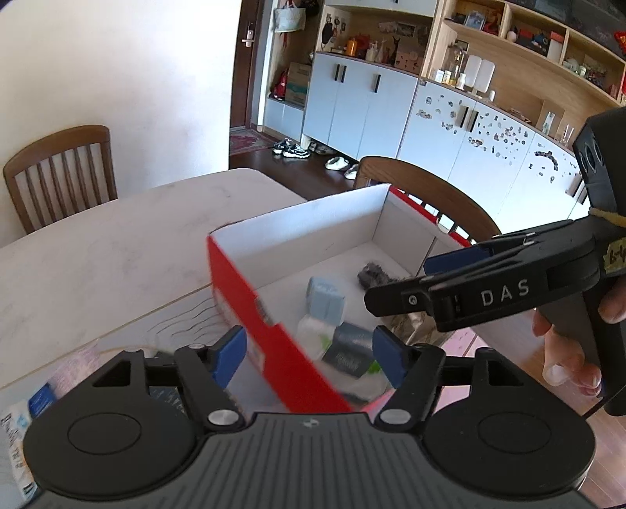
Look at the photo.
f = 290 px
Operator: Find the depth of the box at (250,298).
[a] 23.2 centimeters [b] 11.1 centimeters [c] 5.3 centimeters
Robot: [a] 23.2 centimeters
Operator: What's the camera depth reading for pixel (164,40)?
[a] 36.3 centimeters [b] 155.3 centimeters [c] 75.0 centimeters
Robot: [c] 75.0 centimeters
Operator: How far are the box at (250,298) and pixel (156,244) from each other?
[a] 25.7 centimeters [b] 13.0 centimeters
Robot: [a] 25.7 centimeters
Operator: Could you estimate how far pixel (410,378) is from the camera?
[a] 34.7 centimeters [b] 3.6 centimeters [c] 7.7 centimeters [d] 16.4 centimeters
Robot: [c] 7.7 centimeters
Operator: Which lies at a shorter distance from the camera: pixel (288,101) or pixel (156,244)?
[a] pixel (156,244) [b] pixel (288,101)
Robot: [a] pixel (156,244)
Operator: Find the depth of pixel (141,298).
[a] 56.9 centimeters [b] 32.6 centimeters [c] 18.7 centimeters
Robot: [b] 32.6 centimeters
